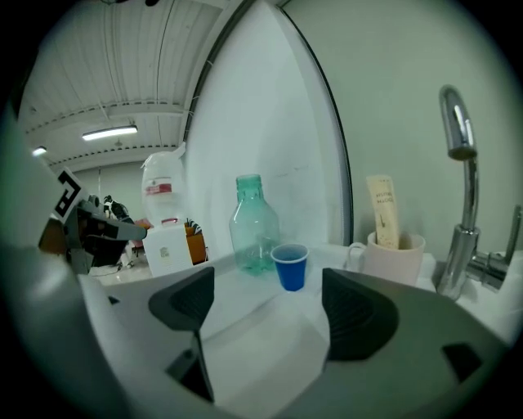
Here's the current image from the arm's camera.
What's the grasp width for the cup? Answer: approx. 5.6cm
Tell me the distance from the camera to the cup. Answer: approx. 20.3cm
i need the depth for the bottle Answer: approx. 28.0cm
